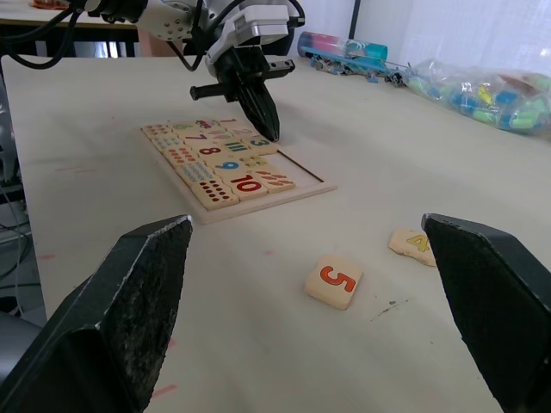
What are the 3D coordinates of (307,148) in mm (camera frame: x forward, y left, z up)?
(379, -41, 58)

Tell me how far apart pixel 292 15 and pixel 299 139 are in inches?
5.15

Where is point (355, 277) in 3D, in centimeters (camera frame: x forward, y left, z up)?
(20.4, -5.2, -4.8)

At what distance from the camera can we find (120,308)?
0.060 meters

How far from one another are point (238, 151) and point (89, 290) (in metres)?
0.290

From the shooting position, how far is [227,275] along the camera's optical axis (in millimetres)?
200

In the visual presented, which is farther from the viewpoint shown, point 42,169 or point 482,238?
point 42,169

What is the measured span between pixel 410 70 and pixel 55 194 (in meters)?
0.754

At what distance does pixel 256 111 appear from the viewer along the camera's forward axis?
0.367 m

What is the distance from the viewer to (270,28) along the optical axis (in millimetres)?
319

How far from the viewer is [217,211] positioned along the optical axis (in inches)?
9.97

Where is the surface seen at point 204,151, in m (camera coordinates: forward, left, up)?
(0.338, 0.068, 0.049)

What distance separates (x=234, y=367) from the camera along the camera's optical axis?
0.493 ft

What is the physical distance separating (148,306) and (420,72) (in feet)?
2.622

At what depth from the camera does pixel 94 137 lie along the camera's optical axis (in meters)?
0.356

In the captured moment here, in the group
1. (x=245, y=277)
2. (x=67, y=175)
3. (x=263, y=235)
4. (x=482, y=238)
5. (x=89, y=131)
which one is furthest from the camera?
(x=89, y=131)

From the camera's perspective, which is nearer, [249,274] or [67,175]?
[249,274]

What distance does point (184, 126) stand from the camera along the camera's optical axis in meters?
0.390

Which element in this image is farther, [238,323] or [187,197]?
[187,197]

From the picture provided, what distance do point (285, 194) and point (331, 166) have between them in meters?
0.085

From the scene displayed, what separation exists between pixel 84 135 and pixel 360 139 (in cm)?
31.9

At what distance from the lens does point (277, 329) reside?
0.171 meters

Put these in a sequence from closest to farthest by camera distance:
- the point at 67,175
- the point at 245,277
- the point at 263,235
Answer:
the point at 245,277
the point at 263,235
the point at 67,175
